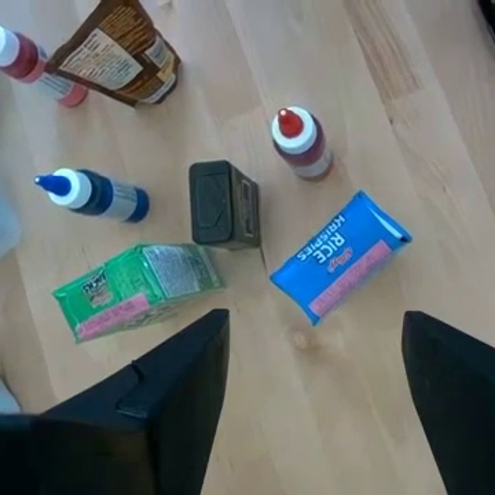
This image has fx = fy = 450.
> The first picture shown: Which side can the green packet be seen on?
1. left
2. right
1
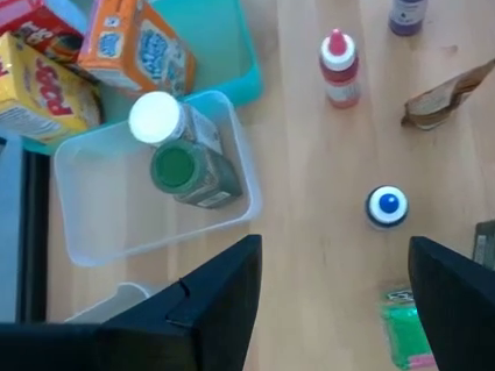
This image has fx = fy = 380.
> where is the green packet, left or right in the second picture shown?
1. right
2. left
1
